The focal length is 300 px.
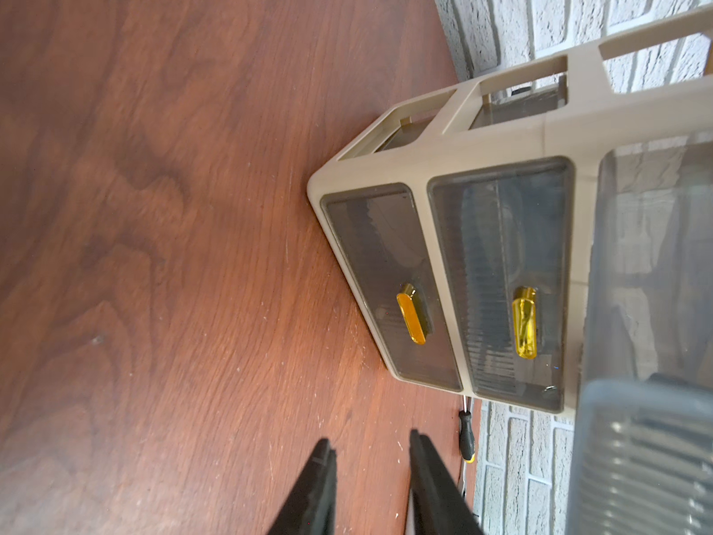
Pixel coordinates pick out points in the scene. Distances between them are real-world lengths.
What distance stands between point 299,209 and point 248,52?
3.29 inches

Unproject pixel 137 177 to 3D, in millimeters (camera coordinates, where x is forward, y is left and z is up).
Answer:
(130, 89, 35)

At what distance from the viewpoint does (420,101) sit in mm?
256

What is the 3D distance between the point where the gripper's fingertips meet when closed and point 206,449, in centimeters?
10.5

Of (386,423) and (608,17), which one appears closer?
(386,423)

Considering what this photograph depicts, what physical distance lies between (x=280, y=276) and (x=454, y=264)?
10.7cm

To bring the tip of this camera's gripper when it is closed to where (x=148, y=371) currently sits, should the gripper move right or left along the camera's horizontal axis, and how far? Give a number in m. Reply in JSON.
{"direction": "left", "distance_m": 0.095}

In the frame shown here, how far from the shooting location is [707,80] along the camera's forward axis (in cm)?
9.7

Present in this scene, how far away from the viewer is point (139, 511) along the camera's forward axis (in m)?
0.13

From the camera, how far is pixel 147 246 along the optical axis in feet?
0.44

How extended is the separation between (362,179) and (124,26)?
0.370ft

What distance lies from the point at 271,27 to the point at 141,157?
111mm

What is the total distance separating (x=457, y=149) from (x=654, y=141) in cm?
7.2

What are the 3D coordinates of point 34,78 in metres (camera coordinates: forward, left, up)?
(0.108, 0.106, 0.058)

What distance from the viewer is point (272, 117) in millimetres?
185

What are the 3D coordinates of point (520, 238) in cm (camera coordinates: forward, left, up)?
(14.7, -8.4, 1.4)

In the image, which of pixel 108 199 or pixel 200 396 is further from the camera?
pixel 200 396

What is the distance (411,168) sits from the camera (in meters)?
0.15

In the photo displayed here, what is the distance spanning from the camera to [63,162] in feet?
0.37

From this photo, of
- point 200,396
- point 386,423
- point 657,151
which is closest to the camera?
point 657,151

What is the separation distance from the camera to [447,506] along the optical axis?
0.06 meters

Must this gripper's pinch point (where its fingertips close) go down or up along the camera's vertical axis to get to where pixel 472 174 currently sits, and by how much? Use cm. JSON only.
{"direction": "up", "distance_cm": 9.4}

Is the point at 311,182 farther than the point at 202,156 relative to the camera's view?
Yes

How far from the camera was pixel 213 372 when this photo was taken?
15.6cm

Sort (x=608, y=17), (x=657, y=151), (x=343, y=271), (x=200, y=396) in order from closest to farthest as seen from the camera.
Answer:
(x=657, y=151) → (x=200, y=396) → (x=343, y=271) → (x=608, y=17)

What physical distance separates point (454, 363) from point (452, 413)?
0.30m

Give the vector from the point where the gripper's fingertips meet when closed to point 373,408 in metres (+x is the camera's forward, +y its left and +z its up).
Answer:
(0.187, -0.010, -0.072)
